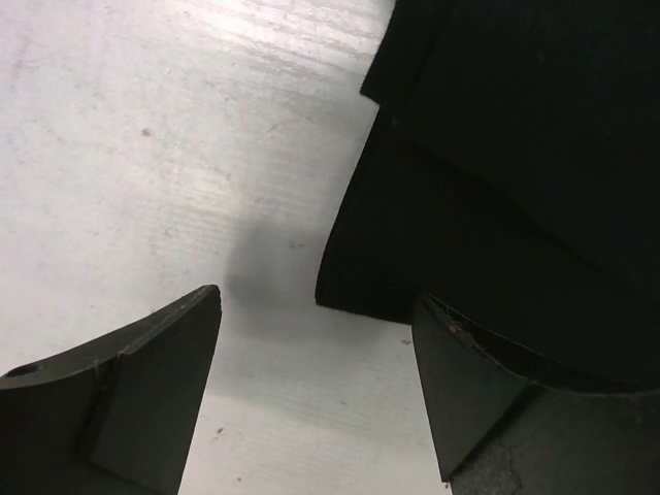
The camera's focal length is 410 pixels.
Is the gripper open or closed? It is open.
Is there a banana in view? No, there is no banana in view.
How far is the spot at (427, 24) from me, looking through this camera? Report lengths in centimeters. 12.3 cm
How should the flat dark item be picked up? Pinch it gently by an edge or corner and lift slowly.
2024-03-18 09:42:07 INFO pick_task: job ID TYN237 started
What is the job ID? The job ID is TYN237.
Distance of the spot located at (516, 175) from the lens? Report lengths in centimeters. 13.4 cm
